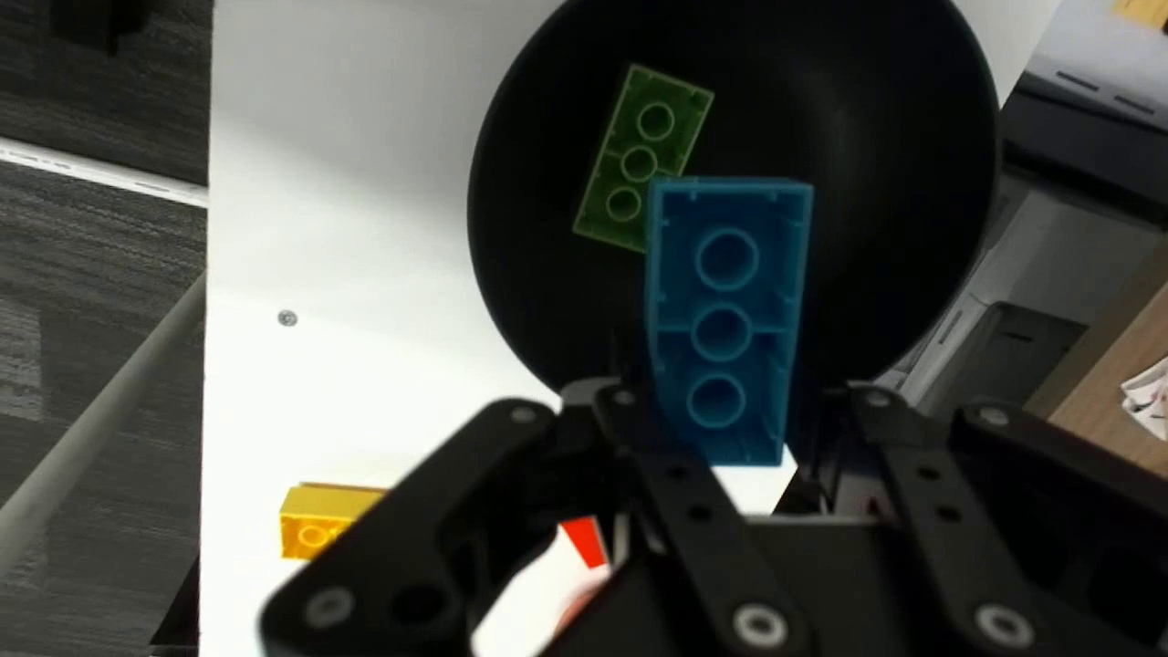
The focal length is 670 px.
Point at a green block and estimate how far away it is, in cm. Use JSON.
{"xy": [662, 106], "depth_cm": 23.0}
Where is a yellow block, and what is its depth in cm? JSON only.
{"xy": [322, 509], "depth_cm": 32.0}
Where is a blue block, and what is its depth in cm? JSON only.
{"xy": [719, 354], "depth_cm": 14.4}
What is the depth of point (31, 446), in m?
1.262
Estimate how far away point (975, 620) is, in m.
0.069
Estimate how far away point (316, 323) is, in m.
0.293
